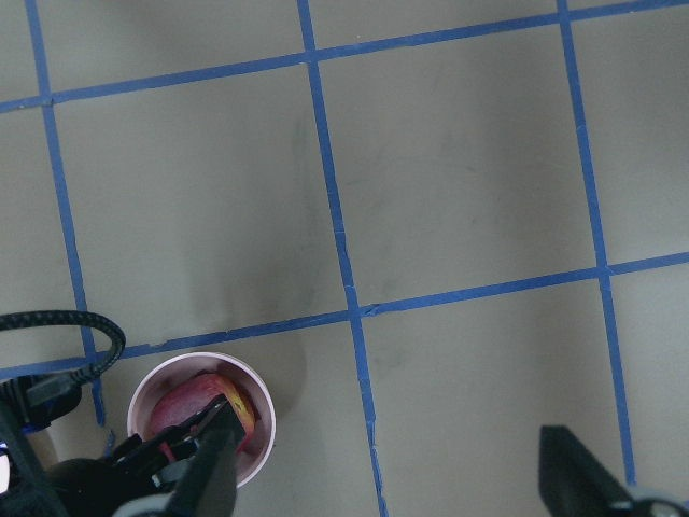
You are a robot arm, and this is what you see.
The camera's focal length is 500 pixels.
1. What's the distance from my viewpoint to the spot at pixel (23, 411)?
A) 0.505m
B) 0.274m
B)
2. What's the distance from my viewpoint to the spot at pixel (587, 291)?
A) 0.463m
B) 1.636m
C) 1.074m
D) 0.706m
A)
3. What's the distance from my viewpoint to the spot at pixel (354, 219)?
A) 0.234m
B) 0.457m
B)
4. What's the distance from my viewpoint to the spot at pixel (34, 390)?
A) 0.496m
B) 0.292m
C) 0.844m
B)
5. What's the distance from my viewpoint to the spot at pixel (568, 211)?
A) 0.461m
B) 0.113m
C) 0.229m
A)
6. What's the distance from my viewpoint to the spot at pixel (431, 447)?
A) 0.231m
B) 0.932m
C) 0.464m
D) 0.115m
C)
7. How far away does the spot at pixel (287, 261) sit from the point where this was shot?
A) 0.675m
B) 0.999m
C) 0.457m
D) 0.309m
C)
